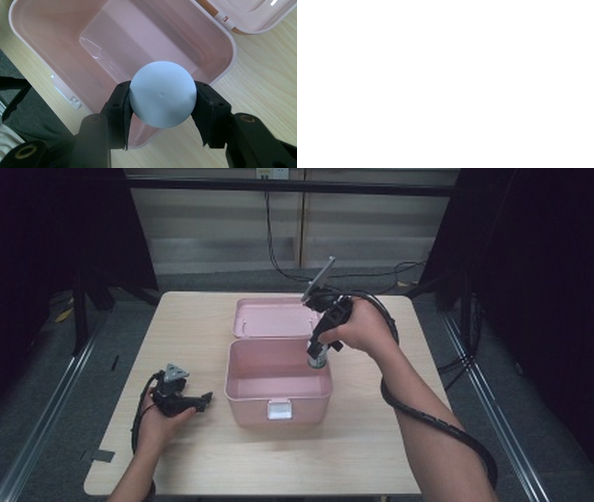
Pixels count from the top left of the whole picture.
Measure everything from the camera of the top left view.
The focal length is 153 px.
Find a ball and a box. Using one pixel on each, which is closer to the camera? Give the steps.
Ball: pixel (161, 94), depth ≈ 8.9 cm
Box: pixel (43, 29), depth ≈ 21.2 cm
Compare the depths: 8.9 < 21.2
Answer: ball
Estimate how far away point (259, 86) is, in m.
0.258
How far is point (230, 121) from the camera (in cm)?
7.1
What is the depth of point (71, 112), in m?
0.317
